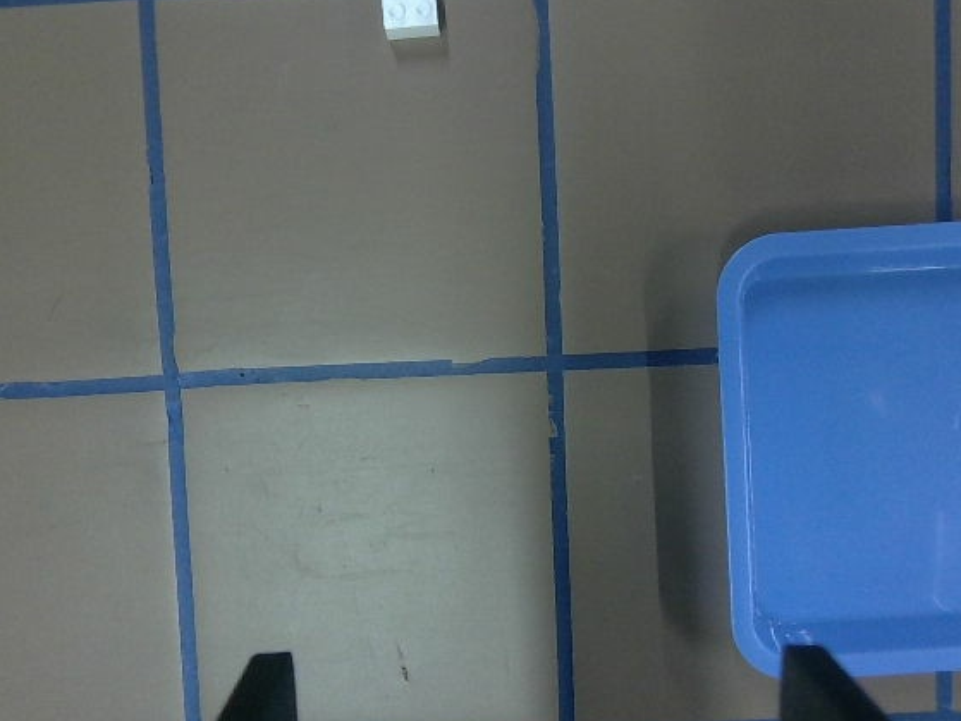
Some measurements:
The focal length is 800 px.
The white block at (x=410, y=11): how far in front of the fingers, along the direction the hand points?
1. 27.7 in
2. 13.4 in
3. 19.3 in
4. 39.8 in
2.
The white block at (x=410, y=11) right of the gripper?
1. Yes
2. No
2.
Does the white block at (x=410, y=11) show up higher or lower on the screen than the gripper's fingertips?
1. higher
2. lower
1.
